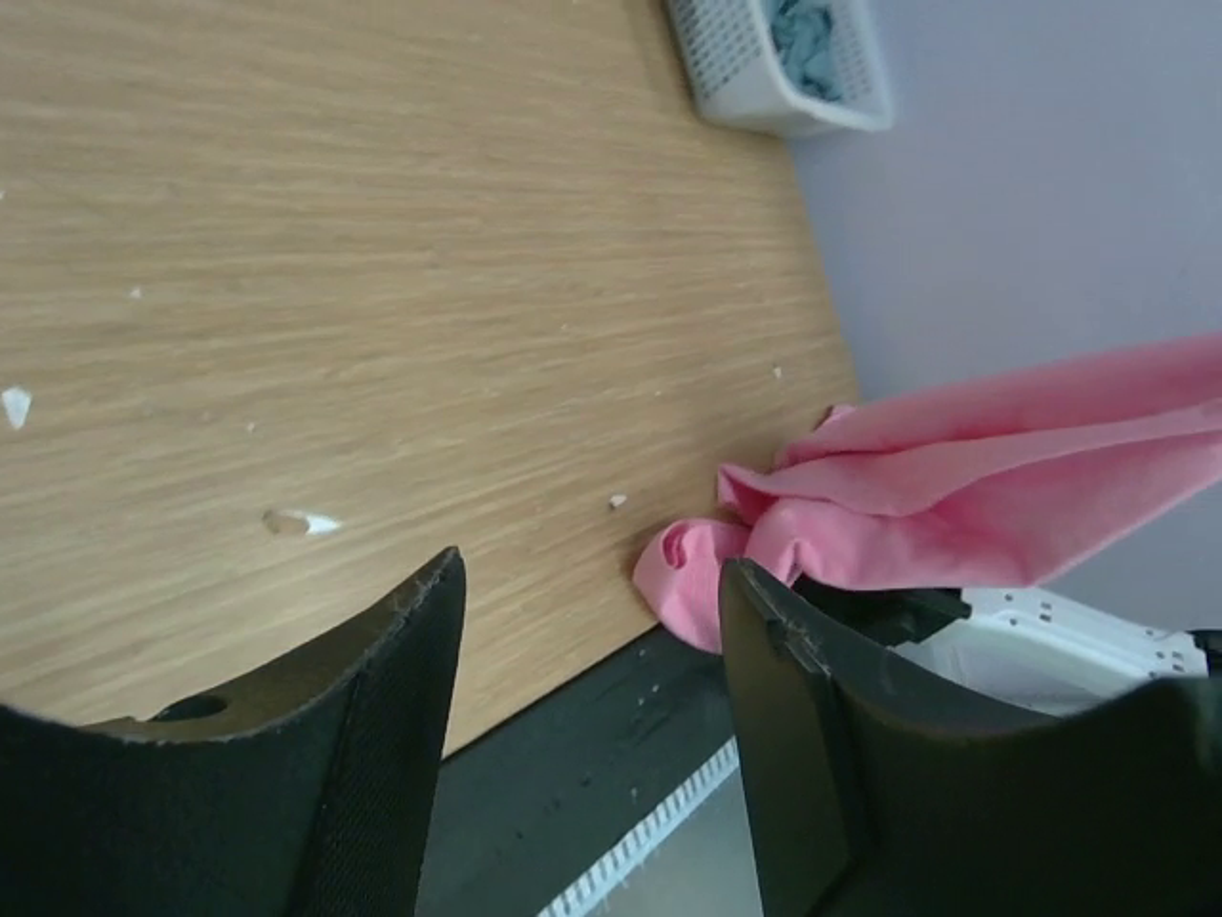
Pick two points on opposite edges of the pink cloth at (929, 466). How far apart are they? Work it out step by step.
True span ~ 14.1 cm
Edge pixels: (914, 395), (954, 585)
Apparent span = sqrt((954 - 914)**2 + (585 - 395)**2) = 194 px
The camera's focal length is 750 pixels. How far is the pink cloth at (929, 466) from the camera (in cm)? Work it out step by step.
Distance from the camera = focal length * true span / apparent span = 750 * 14.1 / 194 = 54.5 cm
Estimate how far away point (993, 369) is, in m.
0.795
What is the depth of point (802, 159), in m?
0.865
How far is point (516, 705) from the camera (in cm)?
44.3
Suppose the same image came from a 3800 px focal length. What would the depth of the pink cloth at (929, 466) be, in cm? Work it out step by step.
Distance from the camera = focal length * true span / apparent span = 3800 * 14.1 / 194 = 276.2 cm
